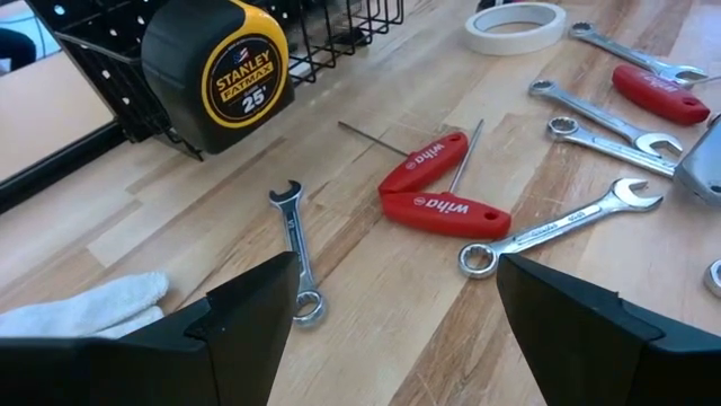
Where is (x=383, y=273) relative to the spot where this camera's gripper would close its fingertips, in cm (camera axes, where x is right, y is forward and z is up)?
(0.1, 10.4, -2.0)

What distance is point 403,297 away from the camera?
0.199 meters

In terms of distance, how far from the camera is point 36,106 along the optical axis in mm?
568

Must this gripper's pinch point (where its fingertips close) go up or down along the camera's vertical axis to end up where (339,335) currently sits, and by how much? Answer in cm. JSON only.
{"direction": "down", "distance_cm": 4.8}

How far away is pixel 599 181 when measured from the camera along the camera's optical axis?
0.756 ft

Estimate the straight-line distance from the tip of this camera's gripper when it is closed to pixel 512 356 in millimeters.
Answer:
95

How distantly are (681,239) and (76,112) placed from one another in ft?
2.211

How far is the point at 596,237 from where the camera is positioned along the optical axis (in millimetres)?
202

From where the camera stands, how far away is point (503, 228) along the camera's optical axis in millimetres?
209

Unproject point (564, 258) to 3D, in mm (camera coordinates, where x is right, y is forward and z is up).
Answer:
(109, 196, -28)

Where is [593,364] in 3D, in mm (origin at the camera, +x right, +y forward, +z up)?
(43, 68, -30)

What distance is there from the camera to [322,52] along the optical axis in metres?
0.459

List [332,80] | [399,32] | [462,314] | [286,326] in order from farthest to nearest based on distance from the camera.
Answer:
[399,32], [332,80], [462,314], [286,326]

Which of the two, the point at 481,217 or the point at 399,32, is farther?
the point at 399,32

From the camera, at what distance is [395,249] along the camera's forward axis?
224 millimetres

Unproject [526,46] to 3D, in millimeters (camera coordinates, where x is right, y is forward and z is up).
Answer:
(165, 367, 162)

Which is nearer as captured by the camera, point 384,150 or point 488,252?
point 488,252

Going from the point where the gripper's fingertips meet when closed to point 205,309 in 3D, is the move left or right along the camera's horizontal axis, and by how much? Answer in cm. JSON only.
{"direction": "left", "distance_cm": 4.1}

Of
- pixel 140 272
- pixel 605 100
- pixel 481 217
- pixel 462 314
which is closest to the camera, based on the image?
pixel 462 314

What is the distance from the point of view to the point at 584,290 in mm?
77

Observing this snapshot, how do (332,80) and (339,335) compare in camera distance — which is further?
(332,80)

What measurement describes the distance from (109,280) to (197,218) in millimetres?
72

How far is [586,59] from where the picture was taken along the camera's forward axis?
0.338 metres

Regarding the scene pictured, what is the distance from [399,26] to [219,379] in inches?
20.55

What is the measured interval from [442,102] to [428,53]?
0.377 feet

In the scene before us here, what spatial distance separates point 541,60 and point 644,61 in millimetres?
83
